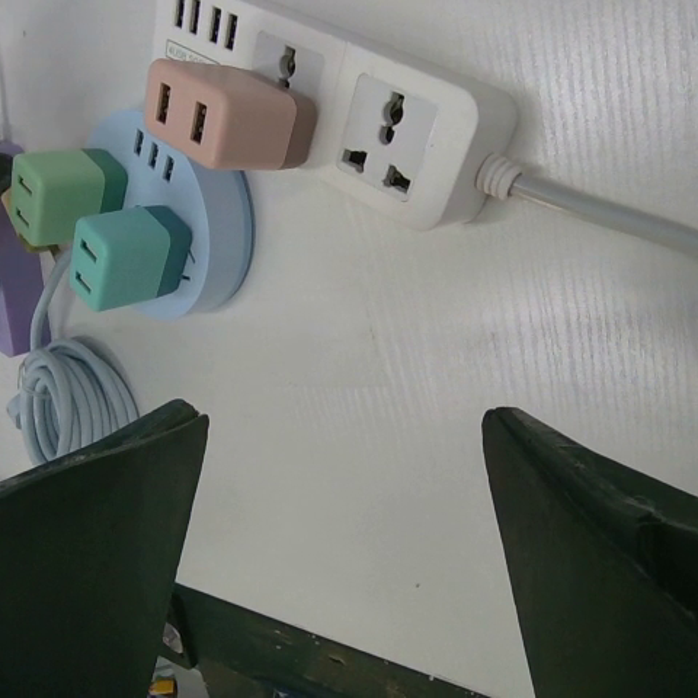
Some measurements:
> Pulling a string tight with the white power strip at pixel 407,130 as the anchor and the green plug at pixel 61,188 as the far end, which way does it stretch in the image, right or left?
left
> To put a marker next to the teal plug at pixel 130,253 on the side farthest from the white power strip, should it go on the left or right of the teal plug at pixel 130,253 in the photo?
left
